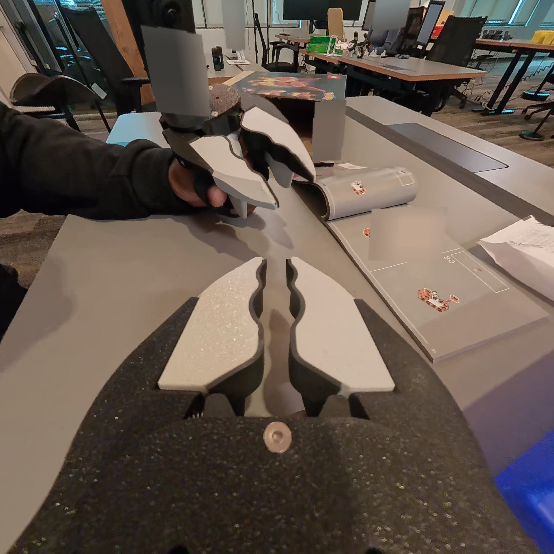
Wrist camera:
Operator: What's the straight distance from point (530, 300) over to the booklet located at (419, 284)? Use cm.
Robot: 9.6 cm.
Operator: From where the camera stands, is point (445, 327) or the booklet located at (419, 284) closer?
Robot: Point (445, 327).
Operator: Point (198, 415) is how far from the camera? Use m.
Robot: 0.062 m.
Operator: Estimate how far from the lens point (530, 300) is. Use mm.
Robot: 213 mm.
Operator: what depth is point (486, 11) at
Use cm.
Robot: 487.6 cm.
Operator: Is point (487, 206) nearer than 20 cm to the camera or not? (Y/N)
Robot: N.
